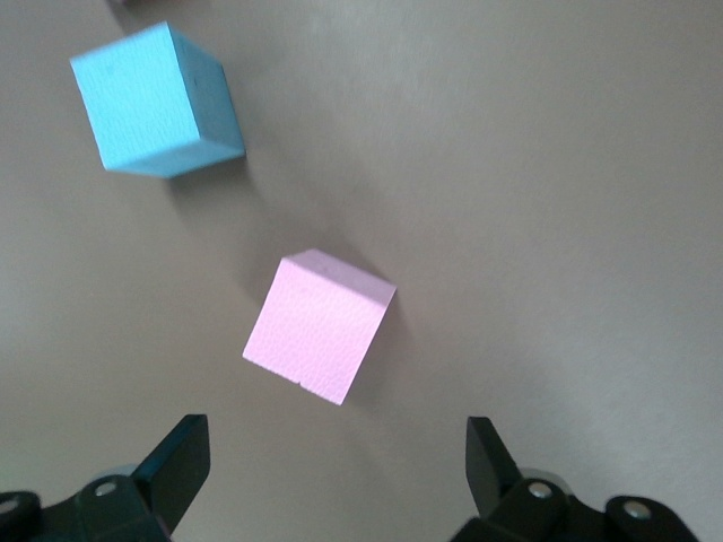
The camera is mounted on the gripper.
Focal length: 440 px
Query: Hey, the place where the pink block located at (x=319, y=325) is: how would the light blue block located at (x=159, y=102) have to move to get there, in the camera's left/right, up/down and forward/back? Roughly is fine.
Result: 84 mm to the right, 118 mm down, 2 mm forward
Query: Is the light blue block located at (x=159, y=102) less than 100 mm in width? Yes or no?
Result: yes
